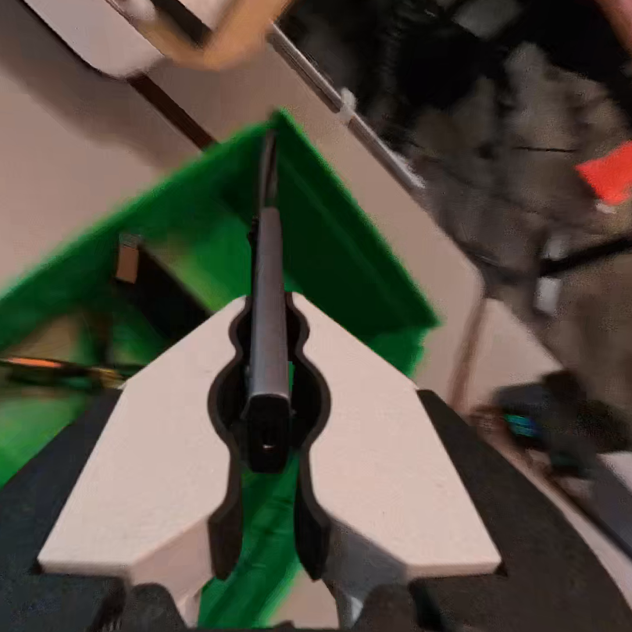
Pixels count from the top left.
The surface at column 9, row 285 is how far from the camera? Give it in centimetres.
It's roughly 19.9 centimetres from the lens.
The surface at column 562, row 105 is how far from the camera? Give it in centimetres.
It's roughly 315.8 centimetres from the lens.
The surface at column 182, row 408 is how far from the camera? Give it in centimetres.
It's roughly 8.6 centimetres from the lens.
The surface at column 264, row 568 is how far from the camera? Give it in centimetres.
It's roughly 26.1 centimetres from the lens.
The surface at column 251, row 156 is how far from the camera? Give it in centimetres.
It's roughly 37.4 centimetres from the lens.
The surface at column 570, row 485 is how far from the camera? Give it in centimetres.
It's roughly 66.2 centimetres from the lens.
